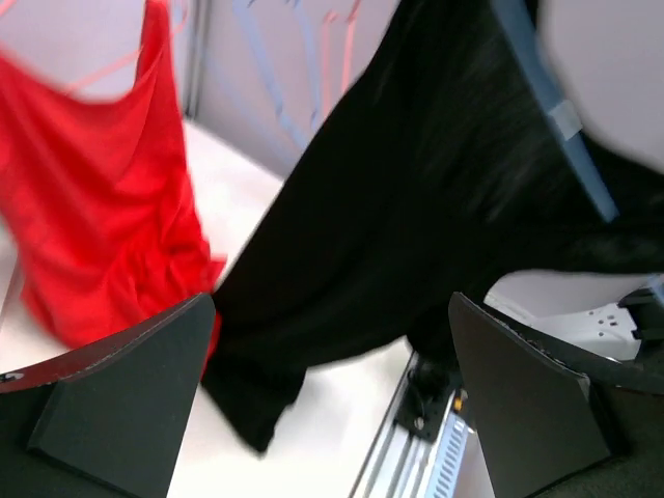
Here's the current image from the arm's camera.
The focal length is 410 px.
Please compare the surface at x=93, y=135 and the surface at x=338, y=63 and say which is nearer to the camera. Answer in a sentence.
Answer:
In the comparison between the surface at x=93, y=135 and the surface at x=338, y=63, the closer to the camera is the surface at x=93, y=135.
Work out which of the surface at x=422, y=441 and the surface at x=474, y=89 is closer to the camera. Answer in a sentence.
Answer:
Of the two, the surface at x=422, y=441 and the surface at x=474, y=89, the one nearest the camera is the surface at x=474, y=89.
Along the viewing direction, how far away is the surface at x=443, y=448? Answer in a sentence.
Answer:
The camera is separated from the surface at x=443, y=448 by 618 millimeters.
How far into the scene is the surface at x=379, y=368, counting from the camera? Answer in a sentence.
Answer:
From the viewpoint of this photo, the surface at x=379, y=368 is 677 millimeters away.
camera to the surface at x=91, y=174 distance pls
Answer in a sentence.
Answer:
Seen from the camera, the surface at x=91, y=174 lies at a depth of 507 millimeters.
